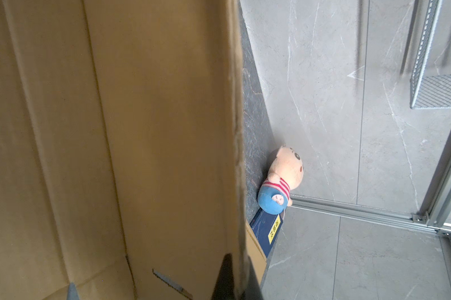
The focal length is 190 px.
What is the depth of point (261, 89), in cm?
47.6
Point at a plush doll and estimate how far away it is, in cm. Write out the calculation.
Location: (285, 177)
Edges: (269, 213), (294, 151)
Size in pixels = sqrt((294 - 269)**2 + (213 - 151)**2) = 67 px
True size ~ 15.8 cm
Distance from the camera = focal length * true size / size in pixels = 190 * 15.8 / 67 = 44.8 cm
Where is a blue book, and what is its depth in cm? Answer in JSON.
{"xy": [266, 223], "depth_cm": 51.5}
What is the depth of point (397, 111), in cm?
41.8
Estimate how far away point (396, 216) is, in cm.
59.6
